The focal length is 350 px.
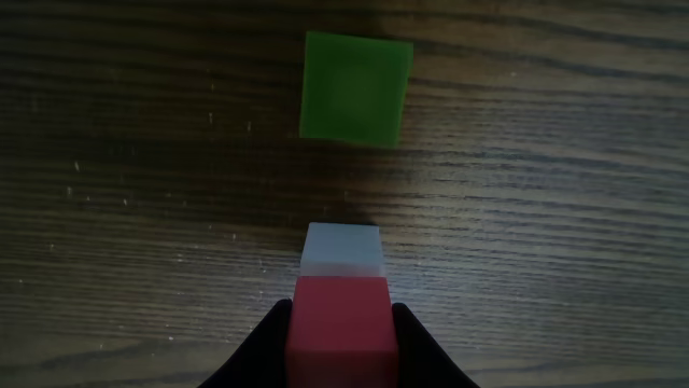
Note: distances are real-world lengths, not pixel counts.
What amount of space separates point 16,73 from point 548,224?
0.189m

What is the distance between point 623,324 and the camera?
0.141m

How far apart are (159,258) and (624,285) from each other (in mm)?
182

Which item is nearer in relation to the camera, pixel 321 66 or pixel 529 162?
pixel 321 66

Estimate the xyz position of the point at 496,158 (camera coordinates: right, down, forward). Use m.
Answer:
(0.054, -0.012, 0.118)

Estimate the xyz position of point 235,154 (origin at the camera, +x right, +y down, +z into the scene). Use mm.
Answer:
(-35, -14, 120)

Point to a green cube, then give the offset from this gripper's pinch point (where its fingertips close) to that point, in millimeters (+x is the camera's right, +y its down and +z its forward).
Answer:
(355,86), offset (4, -63, -10)

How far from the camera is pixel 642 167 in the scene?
0.118 m

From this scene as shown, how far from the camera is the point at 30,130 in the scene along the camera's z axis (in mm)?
119

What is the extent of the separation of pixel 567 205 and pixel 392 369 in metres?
0.091

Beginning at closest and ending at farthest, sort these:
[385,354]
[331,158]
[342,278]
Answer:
[385,354], [342,278], [331,158]

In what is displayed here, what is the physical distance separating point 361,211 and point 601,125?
3.31 inches

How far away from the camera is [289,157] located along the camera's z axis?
12.0 centimetres

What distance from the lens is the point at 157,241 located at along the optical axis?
0.437ft

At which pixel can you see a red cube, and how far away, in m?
[341,334], 0.081 m

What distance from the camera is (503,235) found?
0.422ft

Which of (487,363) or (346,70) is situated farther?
(487,363)

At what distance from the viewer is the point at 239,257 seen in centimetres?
13.5

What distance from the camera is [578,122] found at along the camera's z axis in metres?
0.113
